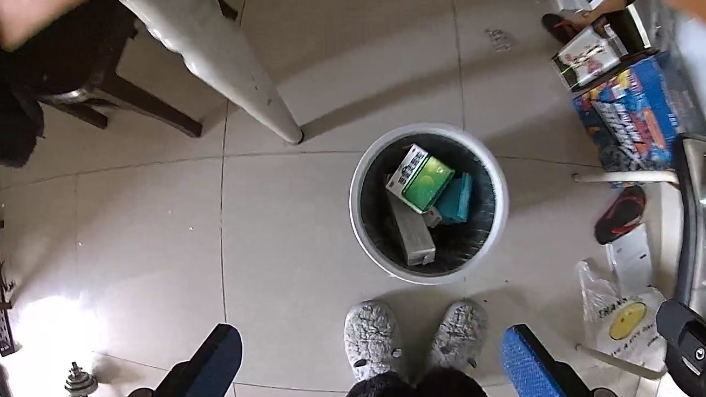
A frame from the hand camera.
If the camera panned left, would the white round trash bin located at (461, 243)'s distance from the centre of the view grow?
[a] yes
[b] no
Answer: a
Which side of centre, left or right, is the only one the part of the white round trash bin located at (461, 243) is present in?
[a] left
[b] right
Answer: b
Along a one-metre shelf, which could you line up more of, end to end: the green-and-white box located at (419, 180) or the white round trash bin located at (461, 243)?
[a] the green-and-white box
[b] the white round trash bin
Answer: a
